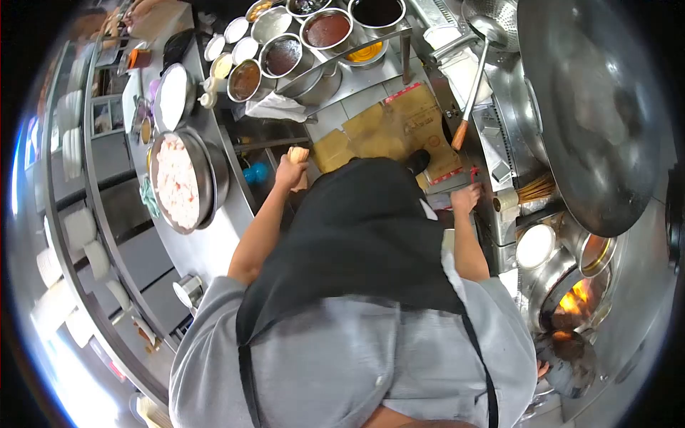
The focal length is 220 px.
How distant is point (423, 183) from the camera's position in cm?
136.9

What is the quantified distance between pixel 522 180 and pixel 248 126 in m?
1.268

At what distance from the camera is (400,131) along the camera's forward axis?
130.0cm

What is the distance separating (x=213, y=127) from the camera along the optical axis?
0.699 meters

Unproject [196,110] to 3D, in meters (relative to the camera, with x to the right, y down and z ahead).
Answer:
(-0.625, -0.447, 0.665)

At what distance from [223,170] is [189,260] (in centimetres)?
77.4

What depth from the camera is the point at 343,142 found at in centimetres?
140.6

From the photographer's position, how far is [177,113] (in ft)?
1.891

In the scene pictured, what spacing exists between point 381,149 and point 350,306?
51.37 inches

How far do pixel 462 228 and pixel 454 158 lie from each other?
884 mm

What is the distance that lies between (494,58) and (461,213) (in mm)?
552

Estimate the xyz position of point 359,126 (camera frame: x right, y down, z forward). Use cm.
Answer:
(7.3, -60.0, 134.3)

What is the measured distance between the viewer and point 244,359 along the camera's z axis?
0.138m

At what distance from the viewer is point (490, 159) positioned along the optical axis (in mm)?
545

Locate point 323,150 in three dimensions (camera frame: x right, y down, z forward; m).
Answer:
(-0.170, -0.469, 1.447)

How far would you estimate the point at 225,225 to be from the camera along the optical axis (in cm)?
101.0

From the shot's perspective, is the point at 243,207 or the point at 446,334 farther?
the point at 243,207

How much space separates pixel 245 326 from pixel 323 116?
4.764 feet

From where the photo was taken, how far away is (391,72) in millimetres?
993
